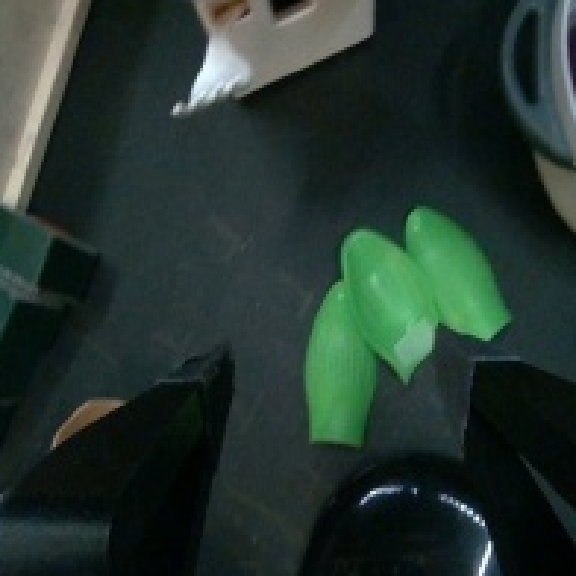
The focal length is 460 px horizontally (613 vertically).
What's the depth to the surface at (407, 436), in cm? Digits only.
21.0
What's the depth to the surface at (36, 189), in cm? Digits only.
26.0
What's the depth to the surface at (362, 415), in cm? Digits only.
21.1
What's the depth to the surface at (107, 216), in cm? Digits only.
25.1
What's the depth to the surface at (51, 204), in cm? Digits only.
25.8
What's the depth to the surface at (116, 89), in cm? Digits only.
26.0
